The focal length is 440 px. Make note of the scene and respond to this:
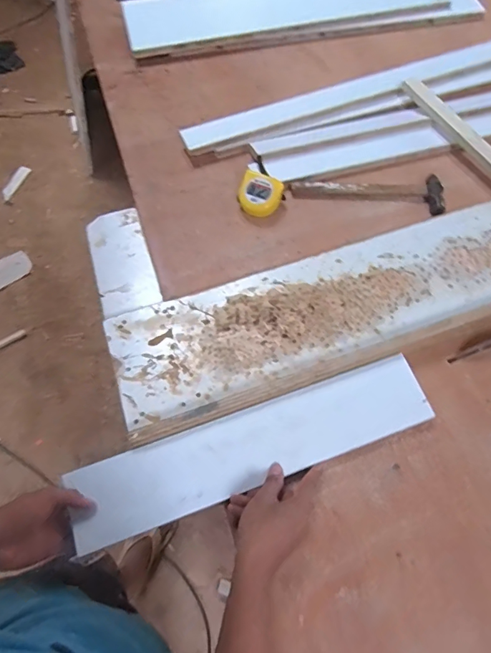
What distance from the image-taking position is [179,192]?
2.800 ft

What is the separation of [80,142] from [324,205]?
1.613 metres

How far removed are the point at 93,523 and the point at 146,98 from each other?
0.858m

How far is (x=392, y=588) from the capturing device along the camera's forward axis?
0.537m

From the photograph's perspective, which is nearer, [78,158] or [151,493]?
[151,493]

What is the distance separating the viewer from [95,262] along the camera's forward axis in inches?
30.71

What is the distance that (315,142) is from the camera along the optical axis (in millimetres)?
898

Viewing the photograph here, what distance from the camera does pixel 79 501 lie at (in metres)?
0.543

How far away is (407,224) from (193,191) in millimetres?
413

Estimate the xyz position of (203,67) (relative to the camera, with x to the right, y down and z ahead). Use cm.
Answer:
(-10.2, -62.6, 104.5)

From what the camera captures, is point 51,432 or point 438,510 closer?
point 438,510

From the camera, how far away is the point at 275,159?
0.871 metres

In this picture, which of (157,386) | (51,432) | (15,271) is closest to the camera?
(157,386)

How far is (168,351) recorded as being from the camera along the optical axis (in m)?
0.669

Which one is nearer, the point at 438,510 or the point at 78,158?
the point at 438,510

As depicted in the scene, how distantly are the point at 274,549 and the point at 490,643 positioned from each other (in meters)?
0.284

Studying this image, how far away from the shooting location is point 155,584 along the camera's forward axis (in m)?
1.276

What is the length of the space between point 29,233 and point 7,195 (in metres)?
0.214

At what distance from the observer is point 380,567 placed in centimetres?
54.9

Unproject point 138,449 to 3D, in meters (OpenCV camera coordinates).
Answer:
(-0.146, 0.167, 0.593)

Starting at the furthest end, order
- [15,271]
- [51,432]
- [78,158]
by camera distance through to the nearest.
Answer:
[78,158] > [15,271] > [51,432]

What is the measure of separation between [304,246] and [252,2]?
795mm

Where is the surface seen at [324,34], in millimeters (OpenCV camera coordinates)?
(197, -725, 1071)
